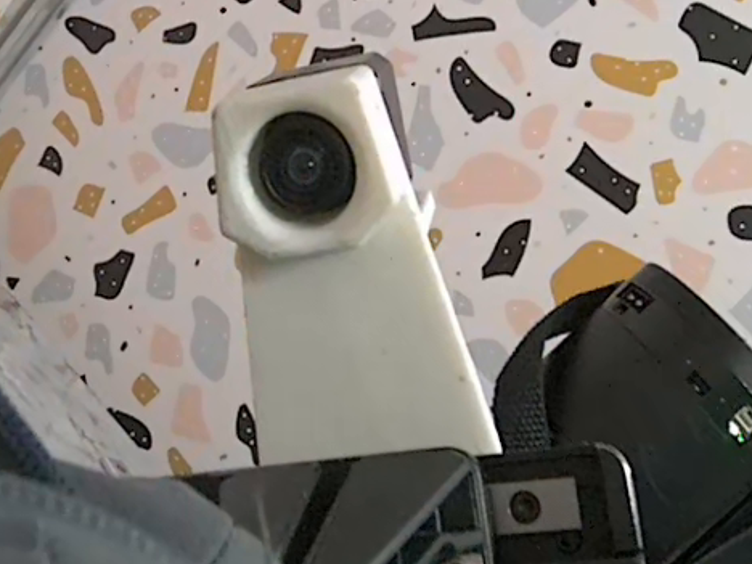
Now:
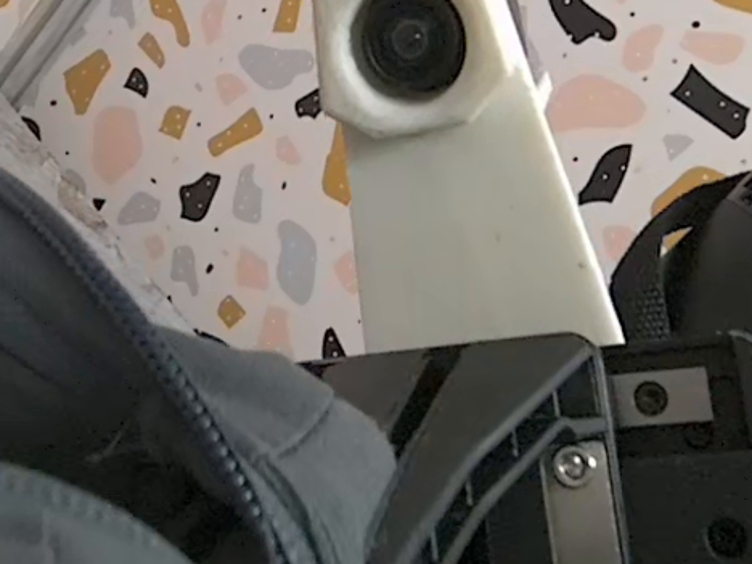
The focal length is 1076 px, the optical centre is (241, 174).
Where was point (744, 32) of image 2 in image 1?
[633, 112]
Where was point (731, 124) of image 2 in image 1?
[623, 199]
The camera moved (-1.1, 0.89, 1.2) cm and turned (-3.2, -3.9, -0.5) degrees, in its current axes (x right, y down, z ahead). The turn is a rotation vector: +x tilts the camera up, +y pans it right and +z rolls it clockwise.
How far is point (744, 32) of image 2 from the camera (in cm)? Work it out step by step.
In image 1: (633, 112)
Lens distortion: small, but non-square pixels can throw off triangulation
Depth ≈ 74.9 cm
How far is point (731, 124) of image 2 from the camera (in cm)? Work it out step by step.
In image 1: (623, 199)
Lens distortion: small
Corrected for the turn = (623, 199) rotated by (3.2, 3.9, 0.5) degrees = (708, 142)
Shift in x = 708 - 731 = -23 px
Pixels from centre = 708 - 241 = 467 px
Depth = (focal length * move right - pixels from centre * move ahead) / shift = (1076 * (-1.1) - 467 * 1.2) / (-23) = (-1183.6 - 560.4) / (-23) = -1744 / (-23) = 75.8 cm
